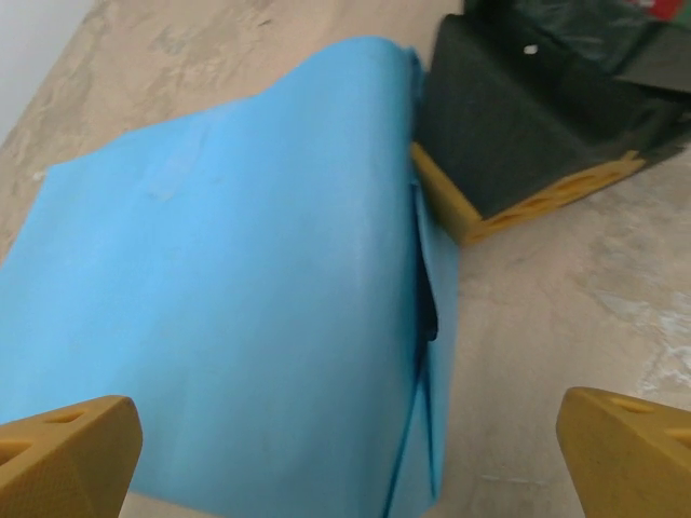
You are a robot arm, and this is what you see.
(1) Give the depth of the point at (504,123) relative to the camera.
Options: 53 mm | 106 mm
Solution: 106 mm
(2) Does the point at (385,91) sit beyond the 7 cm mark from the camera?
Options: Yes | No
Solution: Yes
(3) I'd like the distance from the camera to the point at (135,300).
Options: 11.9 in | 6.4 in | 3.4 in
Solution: 6.4 in
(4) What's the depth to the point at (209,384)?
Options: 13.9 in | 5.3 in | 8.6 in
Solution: 5.3 in
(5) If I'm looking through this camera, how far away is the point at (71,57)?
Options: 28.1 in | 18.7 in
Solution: 18.7 in
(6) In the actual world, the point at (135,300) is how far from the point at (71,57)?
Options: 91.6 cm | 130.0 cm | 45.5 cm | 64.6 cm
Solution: 45.5 cm
